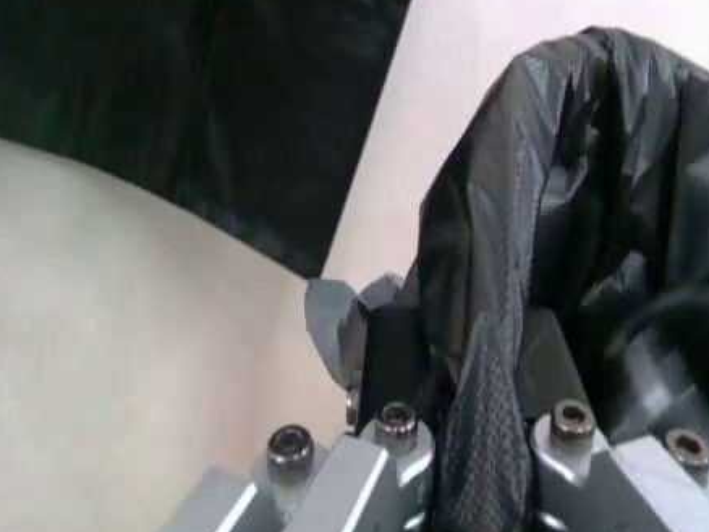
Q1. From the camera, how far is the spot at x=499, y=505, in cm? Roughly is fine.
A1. It's about 9 cm away.

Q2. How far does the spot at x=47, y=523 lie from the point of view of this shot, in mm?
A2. Roughly 350 mm.

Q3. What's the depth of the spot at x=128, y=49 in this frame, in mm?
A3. It's 229 mm away.

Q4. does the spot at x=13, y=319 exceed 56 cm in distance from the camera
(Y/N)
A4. N.

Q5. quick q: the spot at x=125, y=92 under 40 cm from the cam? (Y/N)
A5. Y.

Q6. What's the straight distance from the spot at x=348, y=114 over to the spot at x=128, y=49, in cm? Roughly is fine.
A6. approx 10 cm

